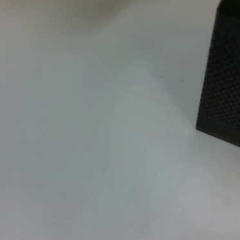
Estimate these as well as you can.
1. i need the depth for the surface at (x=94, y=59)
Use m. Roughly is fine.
about 0.25 m
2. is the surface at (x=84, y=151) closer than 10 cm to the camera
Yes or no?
no
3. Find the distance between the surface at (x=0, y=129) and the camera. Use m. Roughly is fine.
about 0.24 m
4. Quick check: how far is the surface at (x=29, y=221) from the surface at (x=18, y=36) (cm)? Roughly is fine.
about 12 cm
